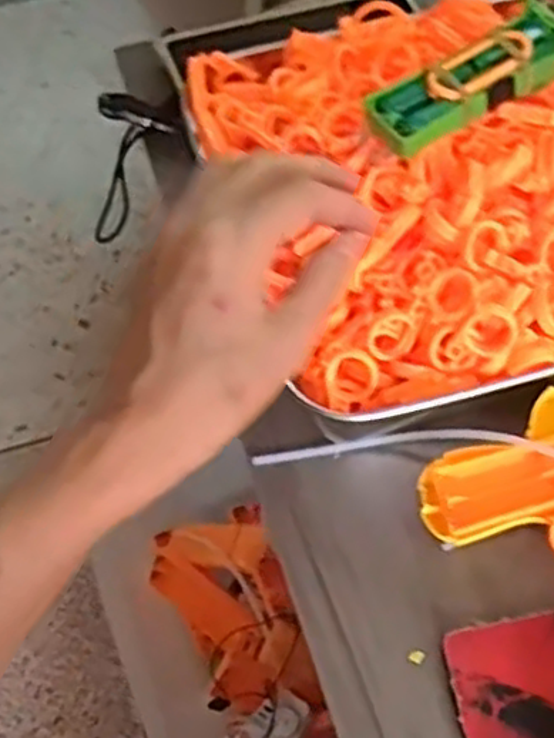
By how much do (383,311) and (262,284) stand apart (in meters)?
0.09

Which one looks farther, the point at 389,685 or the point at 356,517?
the point at 356,517

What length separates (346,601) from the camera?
404mm

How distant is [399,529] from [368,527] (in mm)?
16

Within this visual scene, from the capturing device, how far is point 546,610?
394 millimetres

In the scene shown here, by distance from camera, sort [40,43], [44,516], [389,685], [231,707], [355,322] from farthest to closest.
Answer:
[40,43], [231,707], [355,322], [389,685], [44,516]

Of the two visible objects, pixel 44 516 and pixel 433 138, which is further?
pixel 433 138

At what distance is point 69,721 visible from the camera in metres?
1.04

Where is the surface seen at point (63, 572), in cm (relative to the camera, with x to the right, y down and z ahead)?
(-7.8, 7.5, 33.4)

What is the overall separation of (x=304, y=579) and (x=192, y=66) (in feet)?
0.91

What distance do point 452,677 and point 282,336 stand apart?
0.545ft

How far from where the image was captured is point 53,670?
107.7cm

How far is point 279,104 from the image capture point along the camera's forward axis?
46.7 cm

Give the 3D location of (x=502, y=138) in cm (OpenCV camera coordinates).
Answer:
(10.7, -10.9, 43.1)

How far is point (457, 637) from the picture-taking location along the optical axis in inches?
15.25

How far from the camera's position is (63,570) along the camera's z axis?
33.4cm

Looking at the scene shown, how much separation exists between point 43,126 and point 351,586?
49.39 inches

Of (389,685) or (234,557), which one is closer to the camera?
(389,685)

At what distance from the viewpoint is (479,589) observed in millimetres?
406

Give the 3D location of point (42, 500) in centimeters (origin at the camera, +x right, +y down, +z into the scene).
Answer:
(-8.2, 4.7, 32.2)

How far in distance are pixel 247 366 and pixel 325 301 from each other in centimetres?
5.2

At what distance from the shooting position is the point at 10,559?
12.51 inches

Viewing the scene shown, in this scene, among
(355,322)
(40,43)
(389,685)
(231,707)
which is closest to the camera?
(389,685)
